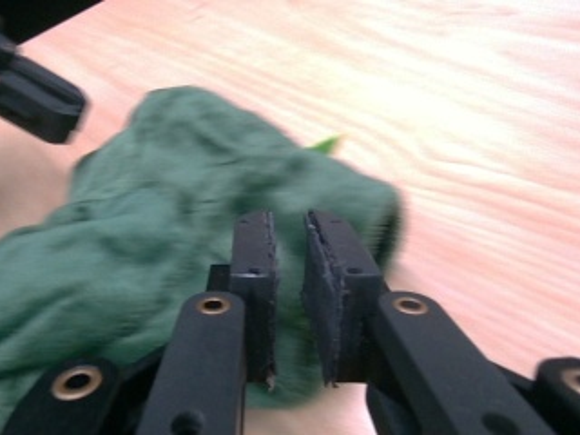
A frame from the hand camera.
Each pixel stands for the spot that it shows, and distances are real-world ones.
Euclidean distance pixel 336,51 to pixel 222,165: 191 mm
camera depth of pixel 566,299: 163 mm
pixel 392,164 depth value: 222 mm
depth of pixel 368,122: 246 mm
